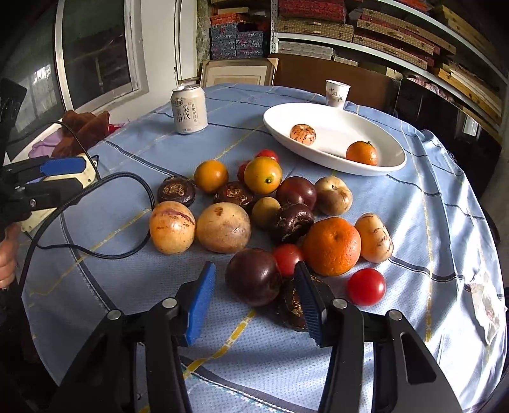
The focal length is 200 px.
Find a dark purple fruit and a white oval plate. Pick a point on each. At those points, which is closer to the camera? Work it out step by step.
Dark purple fruit: pixel (253, 276), depth: about 11.6 cm
White oval plate: pixel (391, 159), depth: about 26.2 cm
Depths: 11.6 < 26.2
Closer: dark purple fruit
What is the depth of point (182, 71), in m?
1.182
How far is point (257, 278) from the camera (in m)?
0.115
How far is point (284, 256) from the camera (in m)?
0.140
